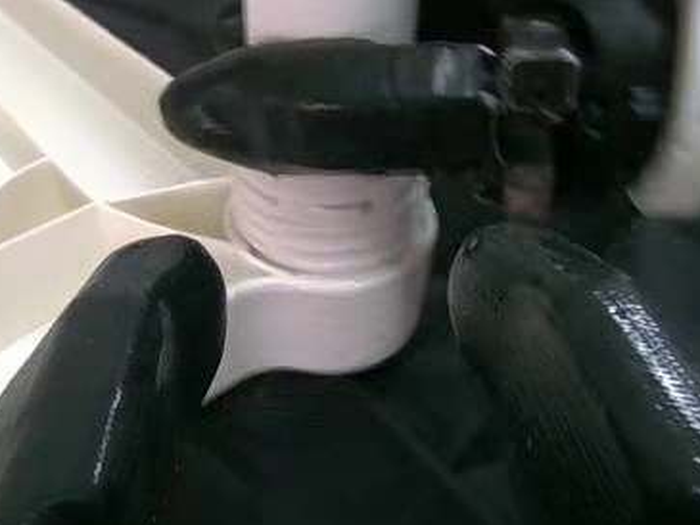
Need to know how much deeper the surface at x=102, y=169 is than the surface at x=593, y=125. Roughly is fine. 75 mm
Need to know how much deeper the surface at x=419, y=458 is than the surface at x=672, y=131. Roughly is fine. 57 mm
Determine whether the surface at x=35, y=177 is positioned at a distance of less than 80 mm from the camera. No
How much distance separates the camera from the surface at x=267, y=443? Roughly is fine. 194 mm
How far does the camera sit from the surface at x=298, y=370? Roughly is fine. 208 mm
